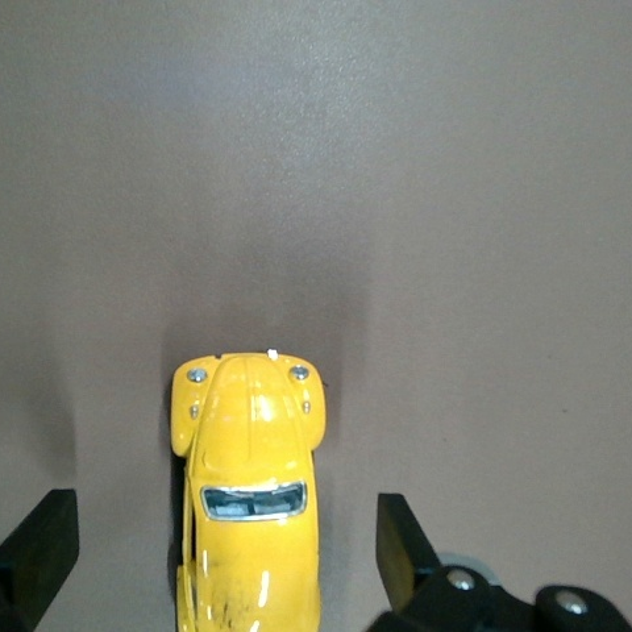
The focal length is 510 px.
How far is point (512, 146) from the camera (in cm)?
17.7
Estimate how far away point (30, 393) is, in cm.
16.0
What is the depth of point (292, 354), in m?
0.173
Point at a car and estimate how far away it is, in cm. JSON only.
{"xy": [246, 500], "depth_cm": 14.0}
